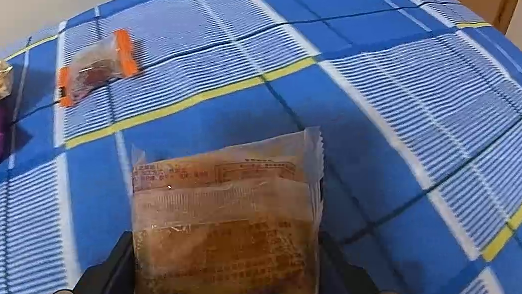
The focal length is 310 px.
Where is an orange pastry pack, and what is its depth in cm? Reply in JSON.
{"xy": [226, 223], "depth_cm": 10.5}
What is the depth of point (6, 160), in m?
0.166
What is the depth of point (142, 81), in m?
0.194
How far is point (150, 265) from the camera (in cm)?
9.9
